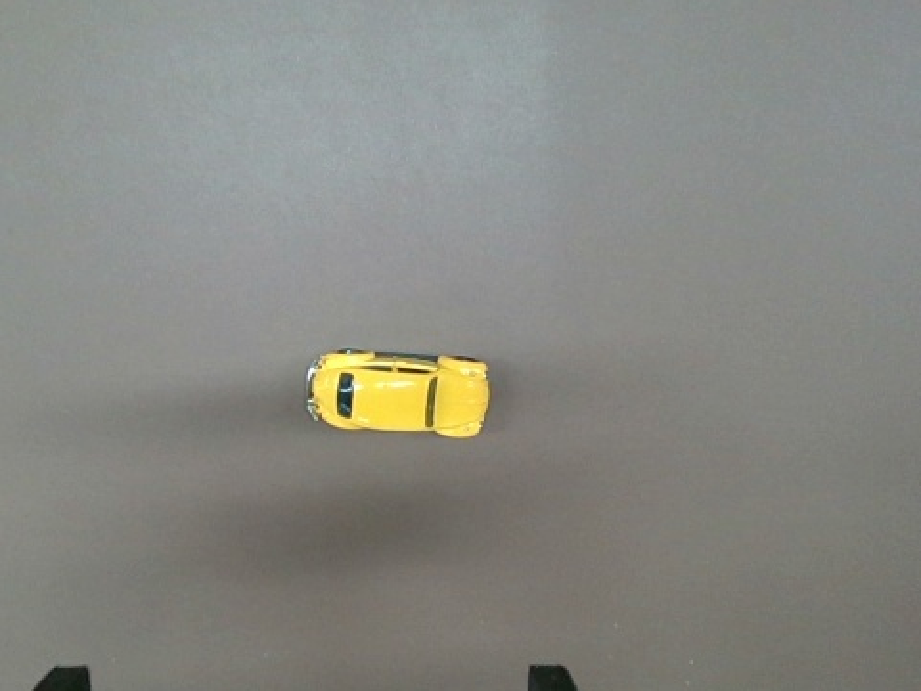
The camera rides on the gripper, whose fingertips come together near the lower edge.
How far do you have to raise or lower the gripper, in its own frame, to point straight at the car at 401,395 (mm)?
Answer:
The gripper should go 42 mm up.
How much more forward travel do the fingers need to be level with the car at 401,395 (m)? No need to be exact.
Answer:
0.27 m or so.
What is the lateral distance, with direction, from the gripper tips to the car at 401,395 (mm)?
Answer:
34 mm to the right, more or less.
